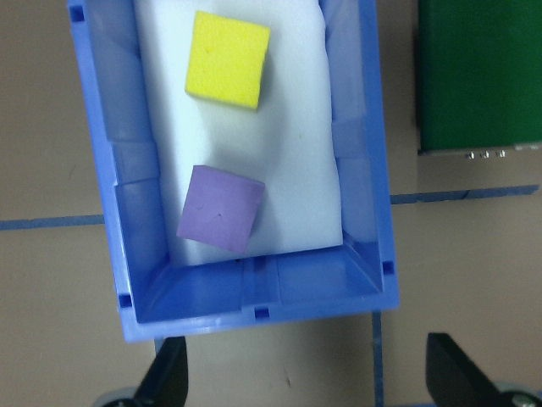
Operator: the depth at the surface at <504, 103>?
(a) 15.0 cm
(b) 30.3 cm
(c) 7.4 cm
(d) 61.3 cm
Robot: (b) 30.3 cm
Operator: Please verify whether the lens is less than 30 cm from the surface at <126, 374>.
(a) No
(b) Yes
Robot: (a) No
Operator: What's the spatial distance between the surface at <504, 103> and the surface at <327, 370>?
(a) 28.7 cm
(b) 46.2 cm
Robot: (a) 28.7 cm
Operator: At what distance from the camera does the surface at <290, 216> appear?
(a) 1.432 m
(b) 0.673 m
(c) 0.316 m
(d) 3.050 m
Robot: (c) 0.316 m
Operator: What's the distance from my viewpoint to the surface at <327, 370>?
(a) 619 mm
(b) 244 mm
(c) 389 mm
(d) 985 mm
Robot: (c) 389 mm
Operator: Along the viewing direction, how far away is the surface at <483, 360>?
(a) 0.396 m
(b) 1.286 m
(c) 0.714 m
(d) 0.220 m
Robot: (a) 0.396 m
